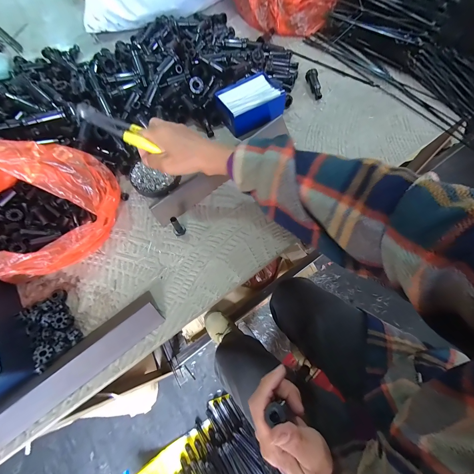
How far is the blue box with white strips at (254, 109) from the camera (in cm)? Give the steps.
Edges: (223, 121), (284, 90)
True size ≈ 12.8 cm
Size in pixels = √((284 − 223)² + (121 − 90)²) = 68 px
Focal length ≈ 240 px
Depth = focal length × true size / size in pixels = 240 × 12.8 / 68 = 45.2 cm
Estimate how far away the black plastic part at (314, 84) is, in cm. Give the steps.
Edges: (310, 69), (317, 100)
True size ≈ 6.4 cm
Size in pixels = √((317 − 310)² + (100 − 69)²) = 32 px
Depth = focal length × true size / size in pixels = 240 × 6.4 / 32 = 48.0 cm
